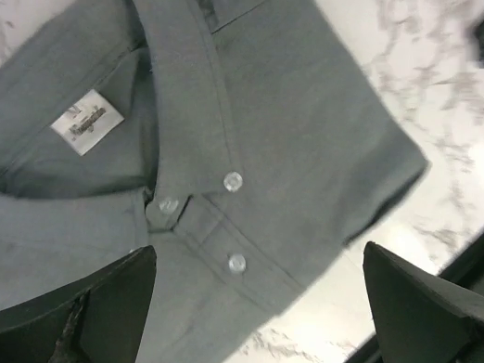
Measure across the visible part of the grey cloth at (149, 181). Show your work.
Real size ≈ 26.4 cm
Edge pixels: (27, 298), (323, 16)
Size in pixels = √((323 − 27)² + (298 − 16)²) = 409 px
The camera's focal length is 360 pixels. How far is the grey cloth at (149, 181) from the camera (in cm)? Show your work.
Distance from the camera = focal length × real size ÷ size in pixels = 360 × 26.4 ÷ 409 = 23.2 cm
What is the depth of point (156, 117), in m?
0.205
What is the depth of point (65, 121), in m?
0.202
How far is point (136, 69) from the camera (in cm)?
20.2
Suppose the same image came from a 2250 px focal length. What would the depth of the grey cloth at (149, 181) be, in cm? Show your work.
Distance from the camera = focal length × real size ÷ size in pixels = 2250 × 26.4 ÷ 409 = 145.2 cm
